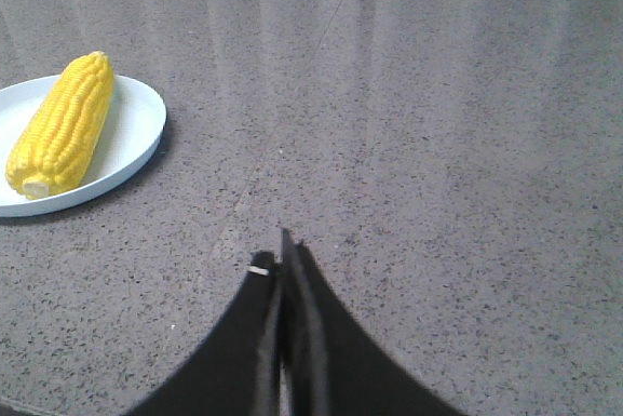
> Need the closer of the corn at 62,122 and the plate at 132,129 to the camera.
corn
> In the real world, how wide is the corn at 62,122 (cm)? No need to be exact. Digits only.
5
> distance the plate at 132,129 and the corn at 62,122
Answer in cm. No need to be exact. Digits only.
7
